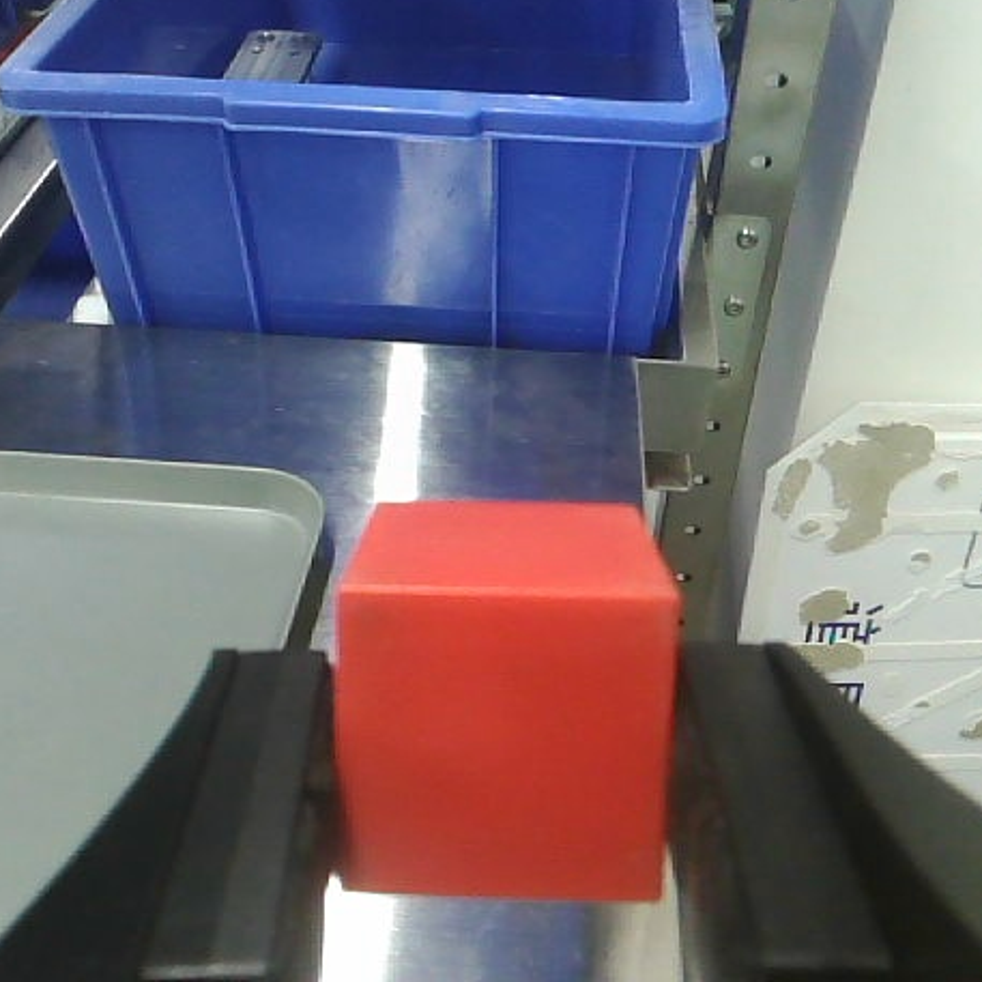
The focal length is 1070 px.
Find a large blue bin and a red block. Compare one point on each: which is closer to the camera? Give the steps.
Large blue bin: pixel (471, 175), depth ≈ 52.0 cm
Red block: pixel (506, 628), depth ≈ 10.0 cm
Comparison: 10.0 < 52.0
Closer to the camera: red block
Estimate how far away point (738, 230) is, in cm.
67.3
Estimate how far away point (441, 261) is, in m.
0.56
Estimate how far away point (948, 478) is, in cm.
84.4
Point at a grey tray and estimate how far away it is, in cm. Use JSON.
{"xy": [18, 611], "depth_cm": 39.7}
